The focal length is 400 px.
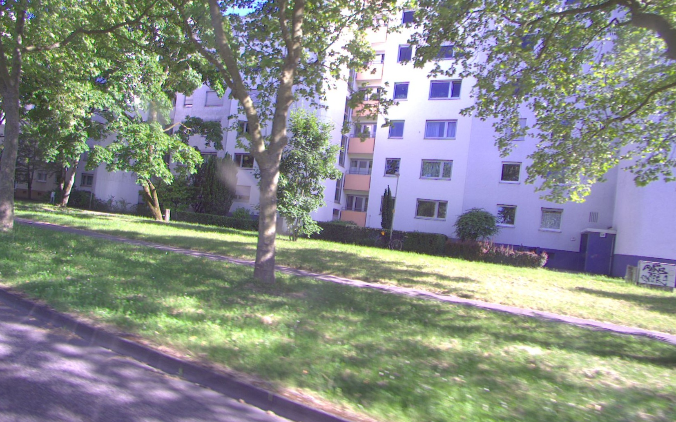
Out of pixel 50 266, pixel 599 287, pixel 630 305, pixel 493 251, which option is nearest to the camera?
pixel 50 266

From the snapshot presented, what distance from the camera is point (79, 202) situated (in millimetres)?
36498

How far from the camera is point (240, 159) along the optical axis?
36.1 meters

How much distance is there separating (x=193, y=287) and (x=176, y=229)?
14.8 m

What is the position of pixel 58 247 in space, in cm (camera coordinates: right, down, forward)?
(-710, 88, 1004)

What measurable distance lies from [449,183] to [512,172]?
5.97m

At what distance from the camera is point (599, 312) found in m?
11.1

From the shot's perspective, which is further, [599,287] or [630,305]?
[599,287]

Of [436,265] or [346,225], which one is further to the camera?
[346,225]

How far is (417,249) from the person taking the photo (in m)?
23.8

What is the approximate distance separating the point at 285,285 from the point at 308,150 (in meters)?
12.7

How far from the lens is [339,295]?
875 centimetres

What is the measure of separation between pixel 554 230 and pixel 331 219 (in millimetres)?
14828

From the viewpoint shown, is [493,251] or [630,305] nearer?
[630,305]

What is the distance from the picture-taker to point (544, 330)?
25.9 feet

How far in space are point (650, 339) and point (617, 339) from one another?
4.14 ft

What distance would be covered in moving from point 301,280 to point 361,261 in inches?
230

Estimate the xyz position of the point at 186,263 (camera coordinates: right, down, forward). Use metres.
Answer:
(-4.07, 1.34, 10.65)

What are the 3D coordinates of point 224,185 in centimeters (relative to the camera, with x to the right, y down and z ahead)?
(-895, -189, 3150)

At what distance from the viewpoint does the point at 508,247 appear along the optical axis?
21765mm

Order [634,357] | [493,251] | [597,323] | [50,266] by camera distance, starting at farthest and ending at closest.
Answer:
[493,251], [597,323], [50,266], [634,357]

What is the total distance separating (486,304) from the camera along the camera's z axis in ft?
36.0

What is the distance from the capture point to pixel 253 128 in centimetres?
841
